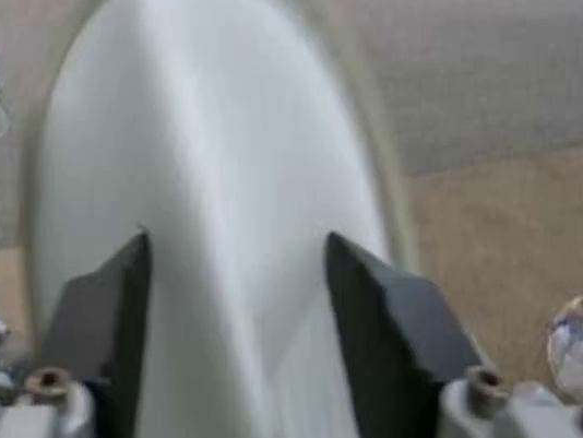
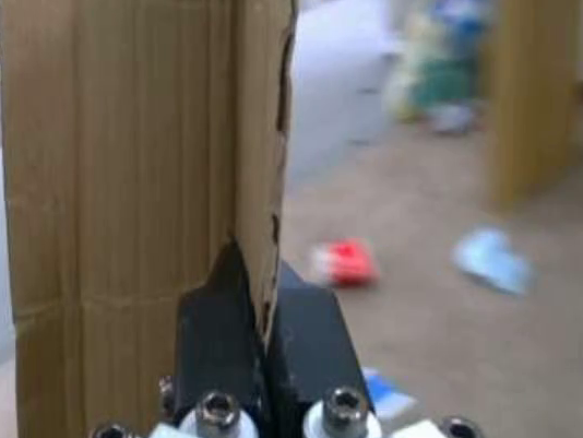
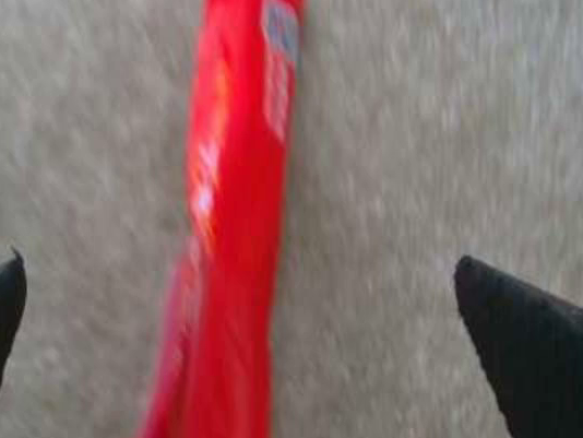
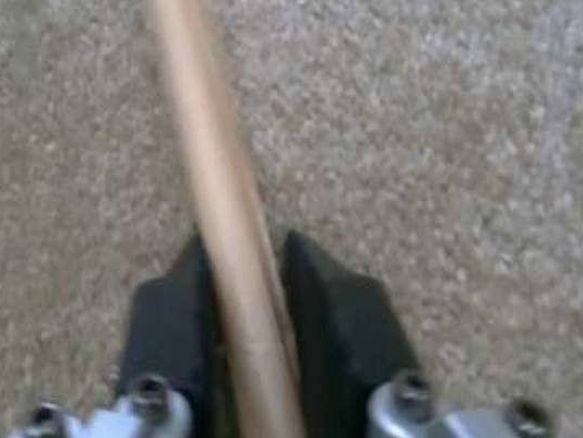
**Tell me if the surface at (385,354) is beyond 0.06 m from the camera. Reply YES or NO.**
YES

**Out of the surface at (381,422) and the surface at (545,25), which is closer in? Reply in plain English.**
Comparing how far the surface at (381,422) and the surface at (545,25) are from the camera, the nearer is the surface at (381,422).

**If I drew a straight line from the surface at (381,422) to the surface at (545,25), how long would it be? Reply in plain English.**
The 3D distance between the surface at (381,422) and the surface at (545,25) comes to 0.11 m.

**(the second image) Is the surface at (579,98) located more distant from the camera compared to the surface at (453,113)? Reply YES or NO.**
NO

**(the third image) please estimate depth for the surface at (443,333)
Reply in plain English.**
Relative to the camera, the surface at (443,333) sits at a depth of 0.19 m.

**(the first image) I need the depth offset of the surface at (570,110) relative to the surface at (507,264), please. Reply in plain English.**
Relative to the surface at (507,264), the surface at (570,110) is further back by 0.57 m.

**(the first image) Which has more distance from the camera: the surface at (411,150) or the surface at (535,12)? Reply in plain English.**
Of the surface at (535,12) and the surface at (411,150), the camera is farther from the surface at (535,12).

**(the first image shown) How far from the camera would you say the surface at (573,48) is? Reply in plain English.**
The surface at (573,48) lies at roughly 1.89 m from the camera.

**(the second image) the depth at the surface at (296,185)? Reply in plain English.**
The surface at (296,185) is at a depth of 1.72 m.

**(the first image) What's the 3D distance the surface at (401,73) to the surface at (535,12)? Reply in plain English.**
The Euclidean distance from the surface at (401,73) to the surface at (535,12) measures 0.93 m.

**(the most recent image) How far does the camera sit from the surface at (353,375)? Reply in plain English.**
Judging by eye, the surface at (353,375) is 0.08 m from the camera.

